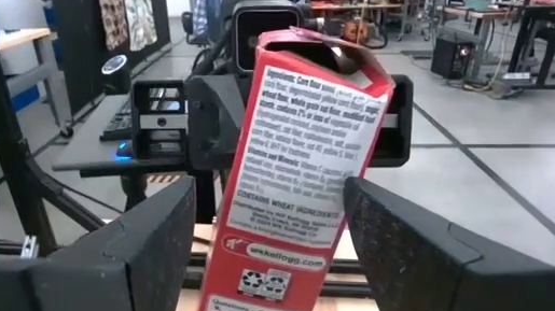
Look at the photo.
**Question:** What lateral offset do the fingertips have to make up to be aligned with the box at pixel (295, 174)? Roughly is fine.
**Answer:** right: 7 millimetres

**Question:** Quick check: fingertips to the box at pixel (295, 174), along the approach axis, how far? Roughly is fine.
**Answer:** 8 millimetres

